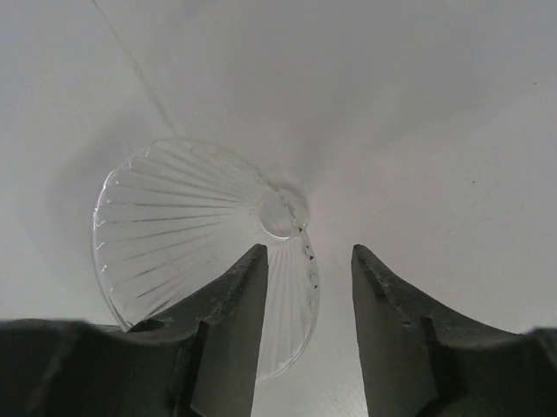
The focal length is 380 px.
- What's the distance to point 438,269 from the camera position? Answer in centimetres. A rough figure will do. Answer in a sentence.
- Relative to the camera, point 438,269 sits at a depth of 18cm.
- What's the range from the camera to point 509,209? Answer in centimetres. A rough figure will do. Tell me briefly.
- In this image, the depth of point 509,209 is roughly 16cm.
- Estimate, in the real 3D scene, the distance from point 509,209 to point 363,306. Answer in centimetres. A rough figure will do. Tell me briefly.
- A string stretched from point 509,209 to point 363,306 would measure 10cm.
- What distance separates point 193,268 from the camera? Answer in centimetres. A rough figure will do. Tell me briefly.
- The picture puts point 193,268 at a depth of 25cm.
